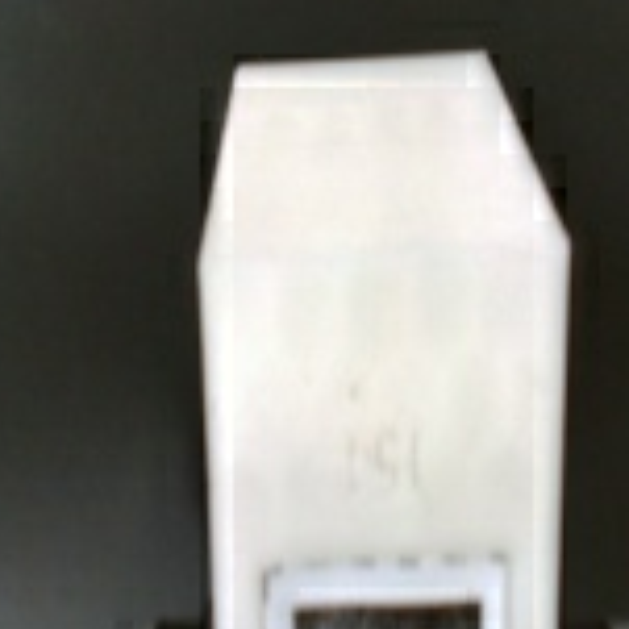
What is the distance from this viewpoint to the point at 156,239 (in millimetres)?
97

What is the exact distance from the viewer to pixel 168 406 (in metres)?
0.100

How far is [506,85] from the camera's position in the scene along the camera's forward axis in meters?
0.099

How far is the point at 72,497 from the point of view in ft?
0.328

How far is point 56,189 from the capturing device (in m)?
0.095

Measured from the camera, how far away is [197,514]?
4.01 inches

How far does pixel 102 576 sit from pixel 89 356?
0.019 meters

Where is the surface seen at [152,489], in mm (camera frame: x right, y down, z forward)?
(-25, 15, 101)

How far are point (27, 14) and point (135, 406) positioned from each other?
0.034m

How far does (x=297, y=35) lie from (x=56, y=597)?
6.0 cm

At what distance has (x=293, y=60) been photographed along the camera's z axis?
0.314ft

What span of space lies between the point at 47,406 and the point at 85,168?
0.067ft

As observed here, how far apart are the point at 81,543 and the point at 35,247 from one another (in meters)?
0.026

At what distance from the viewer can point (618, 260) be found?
0.103 metres

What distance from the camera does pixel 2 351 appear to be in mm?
97

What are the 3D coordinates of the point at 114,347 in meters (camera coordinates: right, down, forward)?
(-0.029, 0.003, 0.098)

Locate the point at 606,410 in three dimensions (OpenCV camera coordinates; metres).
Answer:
(0.048, 0.009, 0.106)

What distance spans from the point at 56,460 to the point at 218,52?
4.1 centimetres
